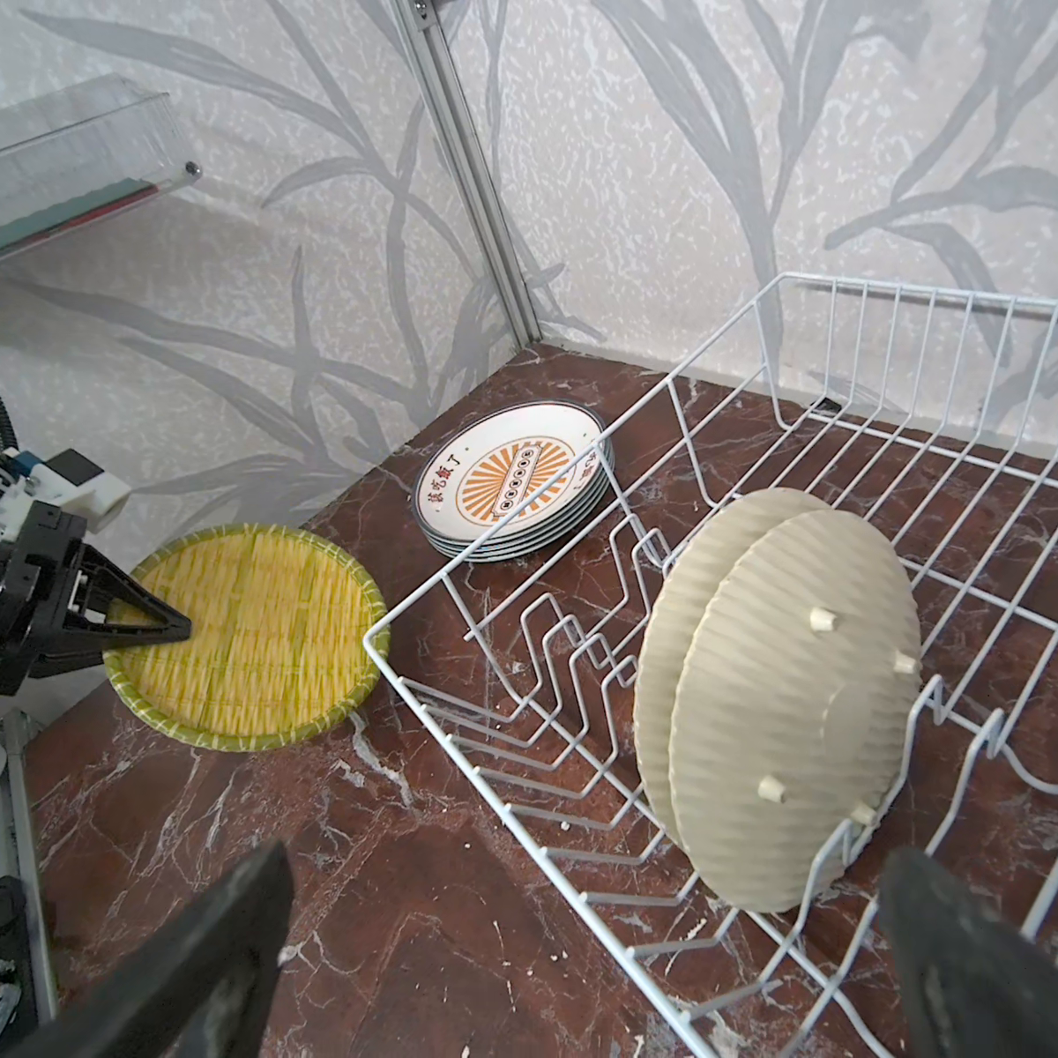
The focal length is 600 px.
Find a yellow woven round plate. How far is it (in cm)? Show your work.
Location: (272, 670)
Edges: (232, 750), (256, 525)
Apparent span = sqrt((256 - 232)^2 + (750 - 525)^2) = 226 px
Physical span: about 16.8 cm
Depth = focal length * physical span / apparent span = 600 * 16.8 / 226 = 44.6 cm
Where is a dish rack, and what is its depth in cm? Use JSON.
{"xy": [1018, 428], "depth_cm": 48.7}
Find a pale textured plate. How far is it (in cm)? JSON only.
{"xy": [795, 699], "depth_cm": 25.2}
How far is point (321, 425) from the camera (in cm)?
74.8
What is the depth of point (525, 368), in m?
0.796
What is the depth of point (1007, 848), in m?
0.298
